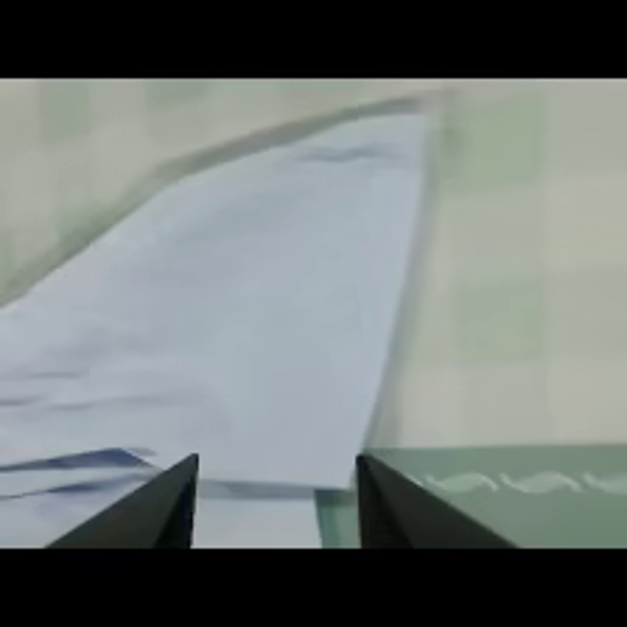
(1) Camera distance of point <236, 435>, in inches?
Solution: 14.5in
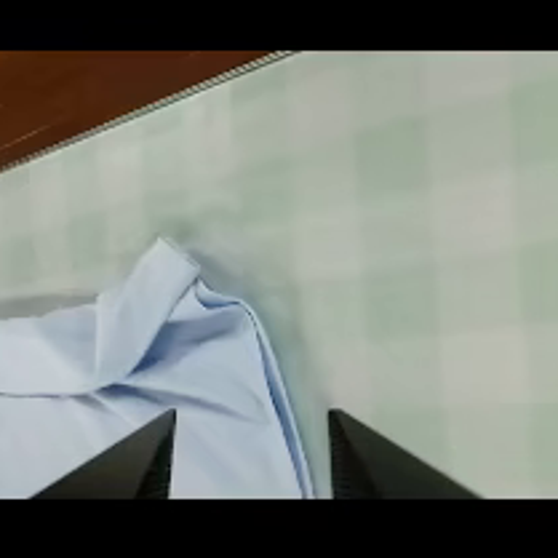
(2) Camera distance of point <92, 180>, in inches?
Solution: 17.2in
